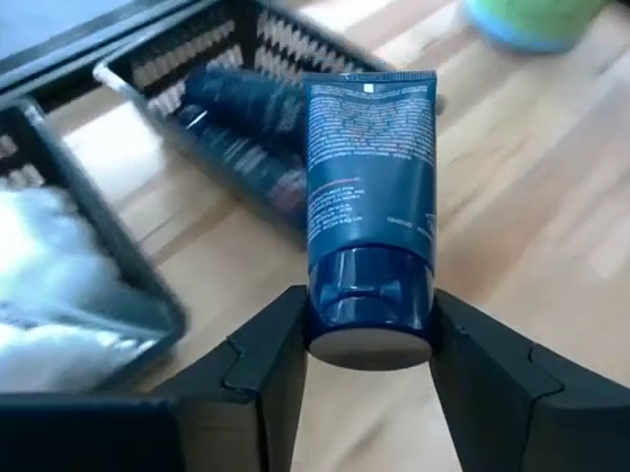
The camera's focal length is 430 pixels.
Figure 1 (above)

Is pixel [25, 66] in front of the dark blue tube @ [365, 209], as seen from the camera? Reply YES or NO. NO
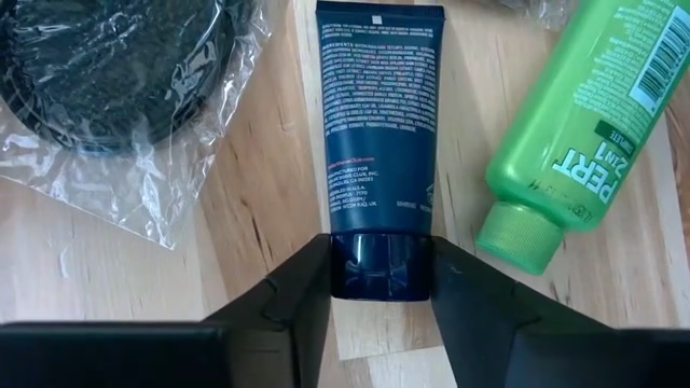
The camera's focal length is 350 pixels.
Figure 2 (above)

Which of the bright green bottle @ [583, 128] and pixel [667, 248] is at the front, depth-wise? bright green bottle @ [583, 128]
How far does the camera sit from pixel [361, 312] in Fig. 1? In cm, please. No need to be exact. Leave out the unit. 9
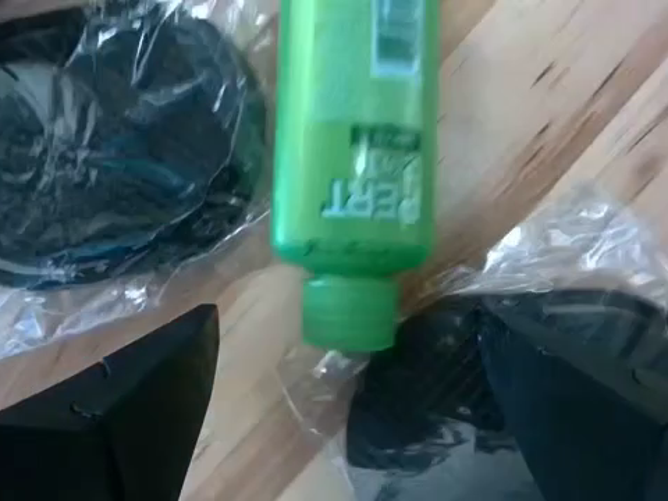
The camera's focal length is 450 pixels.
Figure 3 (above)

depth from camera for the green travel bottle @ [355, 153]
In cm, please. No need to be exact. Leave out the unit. 9
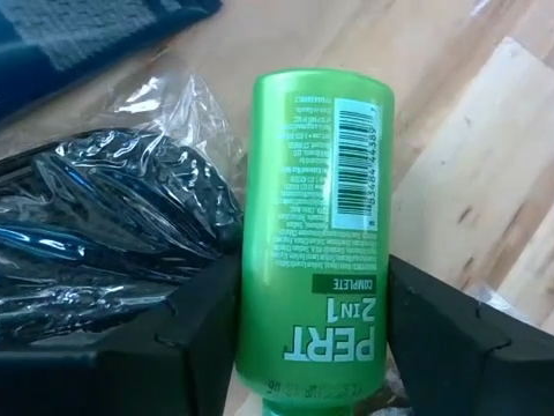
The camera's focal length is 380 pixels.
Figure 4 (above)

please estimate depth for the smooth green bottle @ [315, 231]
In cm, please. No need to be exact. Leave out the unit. 8
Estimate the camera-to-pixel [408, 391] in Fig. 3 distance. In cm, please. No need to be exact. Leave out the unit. 11
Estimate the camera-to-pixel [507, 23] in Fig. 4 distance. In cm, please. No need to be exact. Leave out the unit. 11
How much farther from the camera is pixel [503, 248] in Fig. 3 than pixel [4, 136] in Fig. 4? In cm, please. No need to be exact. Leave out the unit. 3
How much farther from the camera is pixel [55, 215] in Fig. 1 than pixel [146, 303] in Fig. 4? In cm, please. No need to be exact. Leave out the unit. 11
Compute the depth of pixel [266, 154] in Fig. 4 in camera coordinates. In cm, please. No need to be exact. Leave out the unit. 8
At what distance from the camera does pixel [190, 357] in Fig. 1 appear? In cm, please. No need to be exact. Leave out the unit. 21
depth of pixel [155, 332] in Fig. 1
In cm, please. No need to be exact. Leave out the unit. 17
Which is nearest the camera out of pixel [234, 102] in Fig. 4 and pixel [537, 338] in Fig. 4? pixel [537, 338] in Fig. 4
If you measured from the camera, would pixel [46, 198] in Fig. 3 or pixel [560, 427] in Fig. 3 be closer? pixel [560, 427] in Fig. 3
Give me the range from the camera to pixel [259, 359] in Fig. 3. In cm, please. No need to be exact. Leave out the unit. 12
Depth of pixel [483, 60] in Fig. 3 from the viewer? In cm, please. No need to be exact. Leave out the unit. 12
